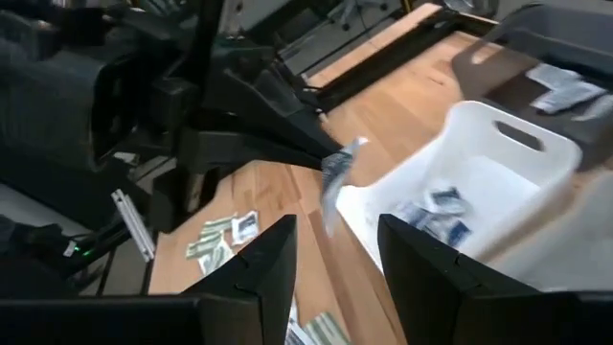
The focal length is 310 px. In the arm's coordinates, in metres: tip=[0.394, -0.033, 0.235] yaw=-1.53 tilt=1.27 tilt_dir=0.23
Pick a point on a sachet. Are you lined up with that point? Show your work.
Sachet: at (334, 182)
Going straight down, the gripper lands: below the picture
Error right in the picture ≈ -0.011 m
Error up in the picture ≈ 0.047 m
Picture right, in the arm's axes = (cos(yaw), sin(yaw)) = (cos(-1.53), sin(-1.53)) = (0.041, -0.999)
Picture up, in the arm's axes = (-sin(yaw), cos(yaw)) = (0.999, 0.041)
Move = error right * picture right + error up * picture up = -0.011 * (0.041, -0.999) + 0.047 * (0.999, 0.041) = (0.047, 0.013) m
New position = tip + move = (0.394, -0.033) + (0.047, 0.013) = (0.441, -0.020) m
Length of the move = sqrt(0.047^2 + 0.013^2) = 0.049 m
Lined up (within 0.02 m)? 0.049 >= 0.02, so no
